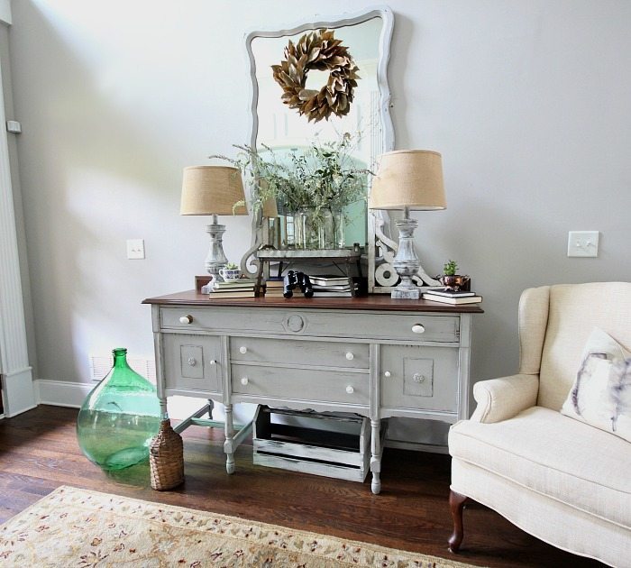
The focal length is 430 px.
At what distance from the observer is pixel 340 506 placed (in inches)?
68.2

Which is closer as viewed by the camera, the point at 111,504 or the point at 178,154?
the point at 111,504

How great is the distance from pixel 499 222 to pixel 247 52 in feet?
4.97

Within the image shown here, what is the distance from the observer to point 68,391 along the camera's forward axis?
9.16 feet

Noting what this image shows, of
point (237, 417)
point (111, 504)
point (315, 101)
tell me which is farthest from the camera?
point (237, 417)

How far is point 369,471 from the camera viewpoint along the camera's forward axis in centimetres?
199

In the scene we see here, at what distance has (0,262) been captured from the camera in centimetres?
259

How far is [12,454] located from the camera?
2.17 metres

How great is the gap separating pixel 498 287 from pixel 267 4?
1.82 metres

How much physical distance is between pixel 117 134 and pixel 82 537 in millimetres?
2051

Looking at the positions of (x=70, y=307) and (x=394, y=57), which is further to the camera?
(x=70, y=307)

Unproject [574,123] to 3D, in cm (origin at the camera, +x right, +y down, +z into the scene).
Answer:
(112, -69, 185)

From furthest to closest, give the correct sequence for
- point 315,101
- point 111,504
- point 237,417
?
point 237,417 > point 315,101 > point 111,504

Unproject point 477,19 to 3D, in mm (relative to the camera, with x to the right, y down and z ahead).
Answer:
(723, -1183, 1920)

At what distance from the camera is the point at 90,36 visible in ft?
8.14

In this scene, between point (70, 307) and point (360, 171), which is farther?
point (70, 307)

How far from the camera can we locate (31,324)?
2.82 m

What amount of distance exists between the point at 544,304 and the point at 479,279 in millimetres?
361

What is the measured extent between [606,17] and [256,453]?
2443mm

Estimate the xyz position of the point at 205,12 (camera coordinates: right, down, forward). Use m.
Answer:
(-0.59, -1.44, 2.28)

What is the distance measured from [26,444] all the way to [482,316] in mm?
2460

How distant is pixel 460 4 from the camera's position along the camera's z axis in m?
1.93

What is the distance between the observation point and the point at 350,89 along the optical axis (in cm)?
205
